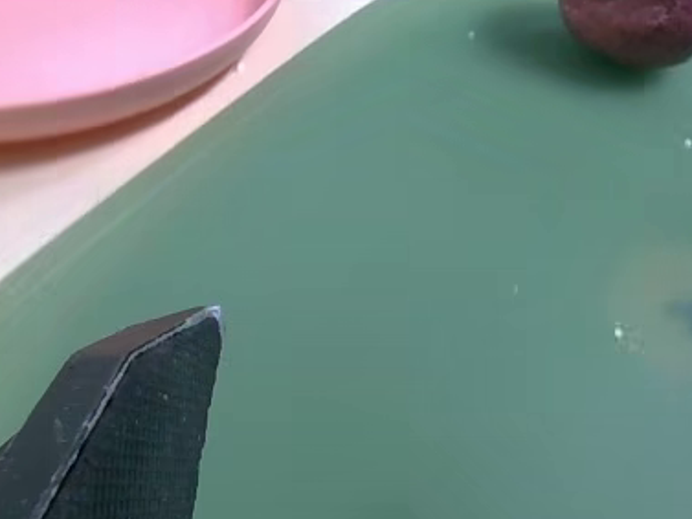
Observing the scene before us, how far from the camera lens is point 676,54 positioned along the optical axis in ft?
0.80

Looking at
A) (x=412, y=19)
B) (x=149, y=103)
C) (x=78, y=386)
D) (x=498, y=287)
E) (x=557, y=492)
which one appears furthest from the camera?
(x=412, y=19)

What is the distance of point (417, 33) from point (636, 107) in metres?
0.09

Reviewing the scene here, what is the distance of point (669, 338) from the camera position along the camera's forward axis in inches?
7.02

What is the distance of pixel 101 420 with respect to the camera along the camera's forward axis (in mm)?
69

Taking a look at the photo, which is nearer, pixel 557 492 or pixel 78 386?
pixel 78 386

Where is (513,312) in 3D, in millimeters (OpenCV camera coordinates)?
(43, 14, 184)

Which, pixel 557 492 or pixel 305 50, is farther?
pixel 305 50

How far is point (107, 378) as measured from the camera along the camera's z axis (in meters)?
0.07

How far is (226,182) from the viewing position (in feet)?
0.72

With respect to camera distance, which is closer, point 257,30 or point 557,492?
point 557,492

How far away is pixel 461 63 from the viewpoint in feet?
0.87

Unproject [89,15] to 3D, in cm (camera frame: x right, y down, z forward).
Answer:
(-9.6, -9.2, 28.0)

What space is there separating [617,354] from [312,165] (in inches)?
4.18

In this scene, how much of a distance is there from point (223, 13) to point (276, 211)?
0.11 meters

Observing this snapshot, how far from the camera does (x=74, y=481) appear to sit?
0.212 ft

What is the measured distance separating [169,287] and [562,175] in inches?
4.80

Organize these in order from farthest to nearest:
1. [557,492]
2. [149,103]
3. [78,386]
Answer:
[149,103] → [557,492] → [78,386]

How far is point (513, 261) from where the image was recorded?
196 millimetres

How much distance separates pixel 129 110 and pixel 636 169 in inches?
6.29

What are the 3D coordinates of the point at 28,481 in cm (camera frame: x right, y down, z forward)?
(-2.7, 1.9, 6.3)

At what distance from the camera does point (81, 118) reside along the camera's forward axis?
221mm

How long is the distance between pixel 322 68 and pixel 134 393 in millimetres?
204
